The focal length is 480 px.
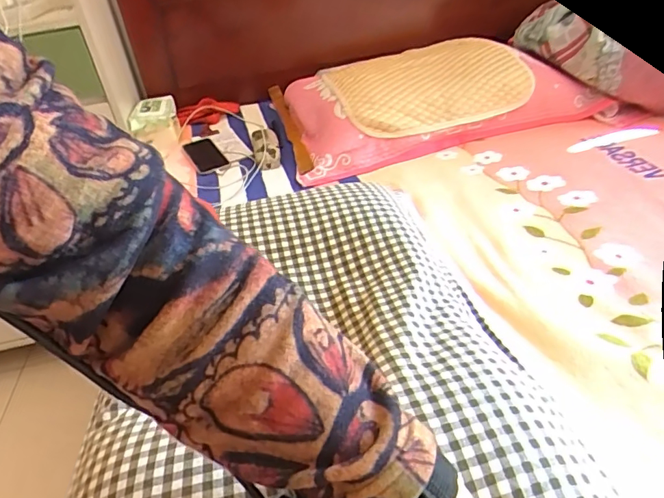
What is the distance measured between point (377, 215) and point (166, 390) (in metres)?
0.384

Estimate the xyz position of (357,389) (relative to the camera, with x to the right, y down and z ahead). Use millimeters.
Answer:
(12, 66, 224)

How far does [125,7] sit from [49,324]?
1.385 meters

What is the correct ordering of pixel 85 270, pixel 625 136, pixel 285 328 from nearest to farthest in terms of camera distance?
pixel 85 270 < pixel 285 328 < pixel 625 136

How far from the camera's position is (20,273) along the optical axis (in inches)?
7.06

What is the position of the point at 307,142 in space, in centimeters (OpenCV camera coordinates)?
(-5.4, -23.7, 106.7)

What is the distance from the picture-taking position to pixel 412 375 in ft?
1.172

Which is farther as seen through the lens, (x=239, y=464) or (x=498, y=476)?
(x=498, y=476)

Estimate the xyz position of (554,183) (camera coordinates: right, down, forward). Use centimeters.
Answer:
(38.1, -11.2, 82.3)

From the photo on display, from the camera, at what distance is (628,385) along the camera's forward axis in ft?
1.557

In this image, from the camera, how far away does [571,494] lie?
0.930ft

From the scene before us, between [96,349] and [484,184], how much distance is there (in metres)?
0.761

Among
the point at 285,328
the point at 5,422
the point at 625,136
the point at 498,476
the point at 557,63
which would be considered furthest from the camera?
the point at 5,422

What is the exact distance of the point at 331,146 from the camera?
100.5cm

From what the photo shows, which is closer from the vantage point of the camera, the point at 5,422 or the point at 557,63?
the point at 557,63

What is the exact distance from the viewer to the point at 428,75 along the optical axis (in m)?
0.989

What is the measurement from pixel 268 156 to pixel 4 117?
863mm

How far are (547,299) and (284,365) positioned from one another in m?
0.494

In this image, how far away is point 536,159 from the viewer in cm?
90.8

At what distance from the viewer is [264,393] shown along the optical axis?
0.670 ft

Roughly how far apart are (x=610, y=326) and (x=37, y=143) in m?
0.603

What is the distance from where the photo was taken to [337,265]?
515 millimetres
